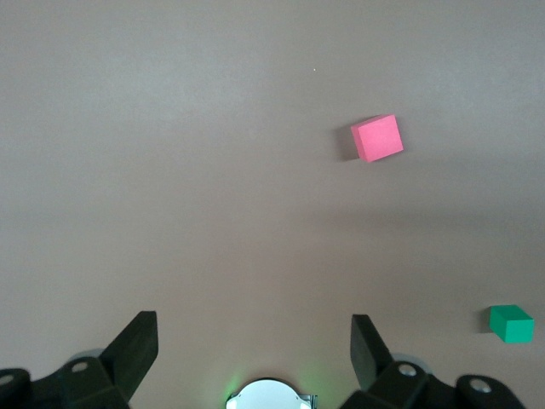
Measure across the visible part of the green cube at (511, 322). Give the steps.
Real size: about 7.1 cm
Endpoints: (511, 305), (511, 342)
Size in pixels = 342 - 305 = 37 px
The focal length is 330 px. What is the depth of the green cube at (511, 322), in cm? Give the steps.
Distance from the camera = focal length * real size / size in pixels = 330 * 7.1 / 37 = 63.3 cm
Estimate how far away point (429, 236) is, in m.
0.624
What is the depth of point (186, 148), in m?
0.598
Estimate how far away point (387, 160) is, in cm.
59.0
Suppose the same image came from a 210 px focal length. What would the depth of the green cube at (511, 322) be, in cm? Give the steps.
Distance from the camera = focal length * real size / size in pixels = 210 * 7.1 / 37 = 40.3 cm
